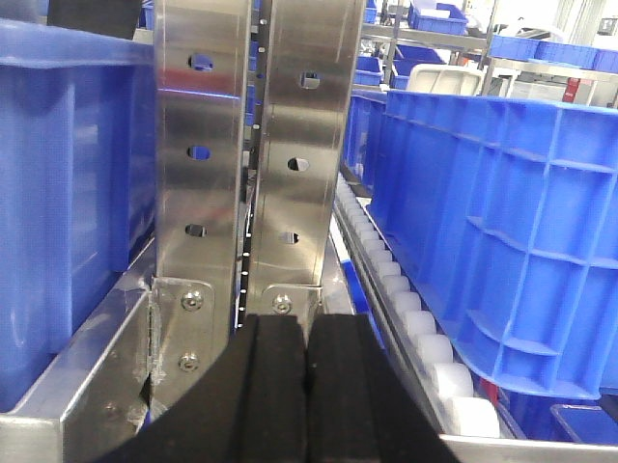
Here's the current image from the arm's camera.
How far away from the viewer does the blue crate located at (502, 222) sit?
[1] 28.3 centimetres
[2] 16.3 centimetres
[1]
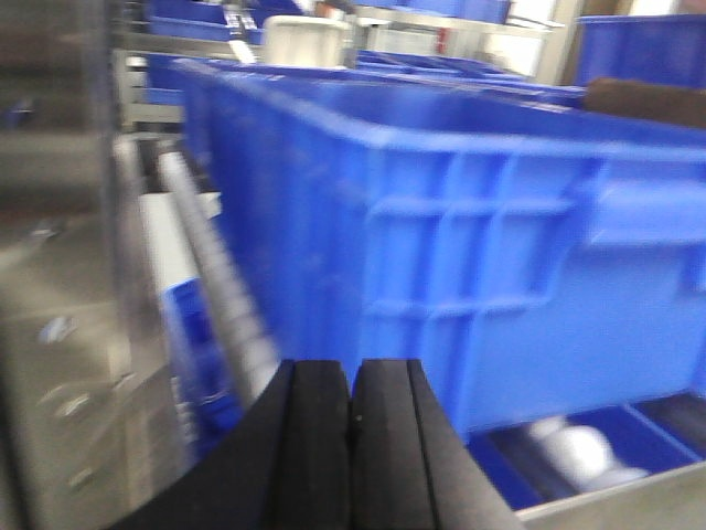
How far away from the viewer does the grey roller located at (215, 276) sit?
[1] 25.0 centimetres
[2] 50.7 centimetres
[2]
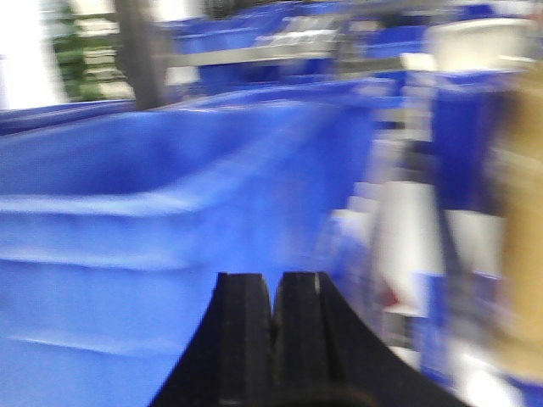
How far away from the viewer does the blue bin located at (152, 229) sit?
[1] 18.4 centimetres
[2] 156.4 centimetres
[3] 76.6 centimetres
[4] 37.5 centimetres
[1]
